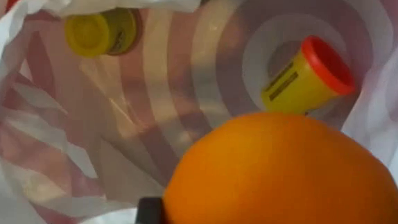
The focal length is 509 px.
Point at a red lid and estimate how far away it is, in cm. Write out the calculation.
Position in the image: (331, 66)
Opposite edges: (305, 39), (352, 91)
Size in the image = sqrt((352 - 305)^2 + (91 - 39)^2) = 70 px
Real size ≈ 4.9 cm
Depth = focal length * real size / size in the image = 509 * 4.9 / 70 = 35.6 cm
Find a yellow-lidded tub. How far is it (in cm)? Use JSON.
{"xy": [102, 32], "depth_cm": 39.5}
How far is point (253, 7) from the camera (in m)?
0.39
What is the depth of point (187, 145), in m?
0.45
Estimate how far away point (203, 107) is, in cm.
43.1
